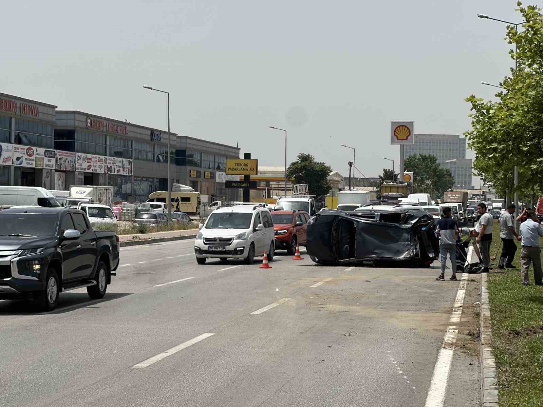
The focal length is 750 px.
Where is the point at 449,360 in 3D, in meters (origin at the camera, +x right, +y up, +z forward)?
(2.03, -1.79, 8.52)

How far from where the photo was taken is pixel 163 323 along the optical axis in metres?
11.0

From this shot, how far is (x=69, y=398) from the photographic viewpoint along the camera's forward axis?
21.4 ft

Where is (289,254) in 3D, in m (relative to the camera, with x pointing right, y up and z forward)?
(0.69, -1.98, 28.92)

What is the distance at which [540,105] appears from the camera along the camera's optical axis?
11930 millimetres

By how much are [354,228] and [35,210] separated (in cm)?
1199

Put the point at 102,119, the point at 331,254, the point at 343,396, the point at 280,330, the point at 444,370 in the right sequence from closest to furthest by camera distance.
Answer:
1. the point at 343,396
2. the point at 444,370
3. the point at 280,330
4. the point at 331,254
5. the point at 102,119

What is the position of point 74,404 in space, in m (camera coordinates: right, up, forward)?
(-1.67, -1.70, 6.31)

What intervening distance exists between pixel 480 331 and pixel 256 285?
7.27 metres

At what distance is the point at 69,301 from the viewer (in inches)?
544

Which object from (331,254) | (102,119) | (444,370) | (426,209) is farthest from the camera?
(102,119)

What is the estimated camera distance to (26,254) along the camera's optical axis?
1160cm

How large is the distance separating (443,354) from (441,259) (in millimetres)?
9850

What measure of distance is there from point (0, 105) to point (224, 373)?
5705 cm

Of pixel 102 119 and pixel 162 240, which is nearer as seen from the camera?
pixel 162 240

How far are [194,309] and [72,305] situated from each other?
223 centimetres

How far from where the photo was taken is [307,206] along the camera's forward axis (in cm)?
4112

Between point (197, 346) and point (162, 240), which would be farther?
point (162, 240)

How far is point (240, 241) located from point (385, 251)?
14.6ft

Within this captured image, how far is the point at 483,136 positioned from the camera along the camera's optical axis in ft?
43.6

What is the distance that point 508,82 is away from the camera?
14555 mm

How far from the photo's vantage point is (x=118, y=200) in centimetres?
7819

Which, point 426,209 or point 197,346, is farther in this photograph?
point 426,209
